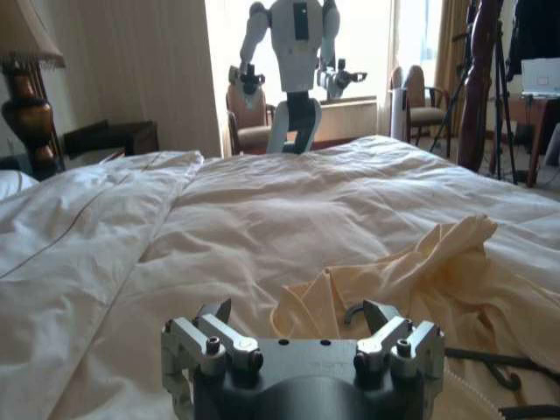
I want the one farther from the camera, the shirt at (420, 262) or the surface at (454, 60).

The surface at (454, 60).

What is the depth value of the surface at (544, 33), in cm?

~300 cm.

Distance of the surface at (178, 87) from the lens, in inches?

~117 in.

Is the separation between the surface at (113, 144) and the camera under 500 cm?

Yes.

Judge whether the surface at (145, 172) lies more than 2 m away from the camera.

No.

